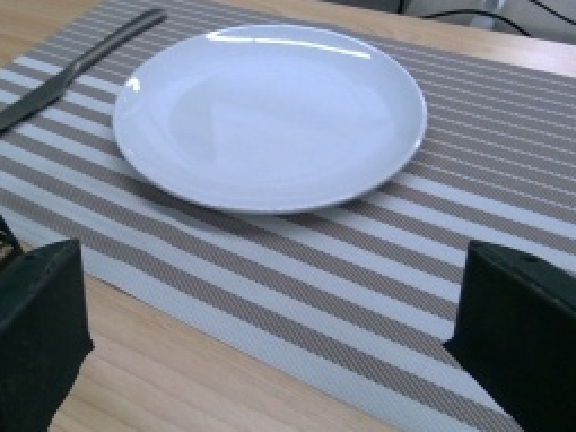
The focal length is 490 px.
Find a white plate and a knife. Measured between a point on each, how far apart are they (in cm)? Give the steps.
White plate: at (269, 121), depth ≈ 33.0 cm
Knife: at (46, 93), depth ≈ 36.6 cm
Offset across the image ≈ 16.6 cm
Depth offset = 36.6 - 33.0 = 3.6 cm
Distance = √(offset across the image² + depth offset²) = √(16.6² + 3.6²) = 17.0 cm
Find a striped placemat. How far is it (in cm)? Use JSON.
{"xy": [321, 288], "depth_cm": 24.6}
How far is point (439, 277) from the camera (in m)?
0.246
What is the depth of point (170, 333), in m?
0.236
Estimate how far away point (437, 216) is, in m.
0.272
